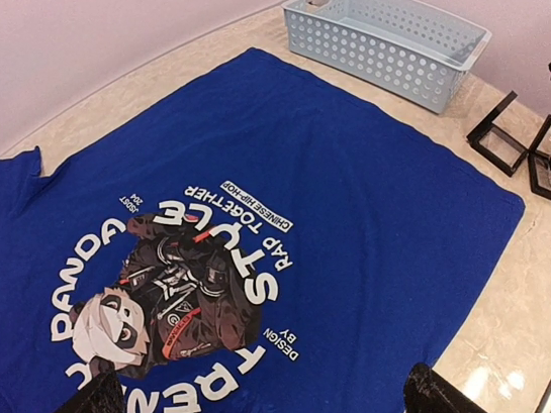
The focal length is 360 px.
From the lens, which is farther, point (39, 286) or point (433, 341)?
point (39, 286)

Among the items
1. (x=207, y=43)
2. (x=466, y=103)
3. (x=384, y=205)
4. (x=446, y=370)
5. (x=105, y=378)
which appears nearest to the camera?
(x=105, y=378)

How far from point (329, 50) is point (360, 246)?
0.320 m

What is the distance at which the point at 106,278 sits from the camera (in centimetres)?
31.4

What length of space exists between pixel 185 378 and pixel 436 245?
26.3 centimetres

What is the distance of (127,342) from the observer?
27.7 cm

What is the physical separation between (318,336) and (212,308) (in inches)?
3.71

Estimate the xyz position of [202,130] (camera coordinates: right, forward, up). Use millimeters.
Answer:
(-91, 436, 95)

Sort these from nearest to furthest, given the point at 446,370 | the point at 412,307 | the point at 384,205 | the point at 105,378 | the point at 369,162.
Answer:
the point at 105,378 < the point at 446,370 < the point at 412,307 < the point at 384,205 < the point at 369,162

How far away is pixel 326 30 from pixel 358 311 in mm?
390

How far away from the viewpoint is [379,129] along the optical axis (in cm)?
43.0

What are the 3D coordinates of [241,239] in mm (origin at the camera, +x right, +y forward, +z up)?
(-33, 340, -32)

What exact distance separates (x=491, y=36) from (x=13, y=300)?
79.8 centimetres

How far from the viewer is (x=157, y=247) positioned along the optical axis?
1.099 ft

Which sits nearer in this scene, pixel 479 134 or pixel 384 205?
pixel 384 205

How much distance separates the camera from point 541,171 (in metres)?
0.392

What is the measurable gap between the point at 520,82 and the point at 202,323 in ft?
2.068

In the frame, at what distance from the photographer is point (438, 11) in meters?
0.509

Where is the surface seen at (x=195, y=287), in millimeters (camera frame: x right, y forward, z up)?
(-71, 310, -73)

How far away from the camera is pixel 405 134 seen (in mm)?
425

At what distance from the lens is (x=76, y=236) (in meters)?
0.342

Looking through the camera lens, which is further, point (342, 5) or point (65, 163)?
point (342, 5)

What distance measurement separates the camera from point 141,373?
0.262 metres
